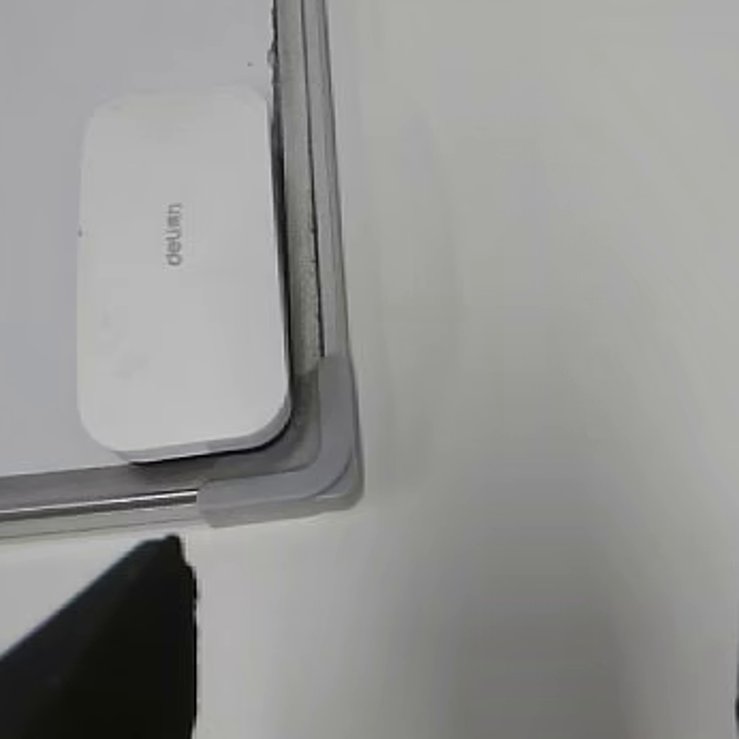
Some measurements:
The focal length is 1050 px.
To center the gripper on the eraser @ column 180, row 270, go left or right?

left

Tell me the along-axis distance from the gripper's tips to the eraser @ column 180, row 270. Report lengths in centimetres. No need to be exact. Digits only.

21

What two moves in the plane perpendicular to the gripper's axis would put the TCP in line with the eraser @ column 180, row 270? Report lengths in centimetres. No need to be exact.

left 8, down 3

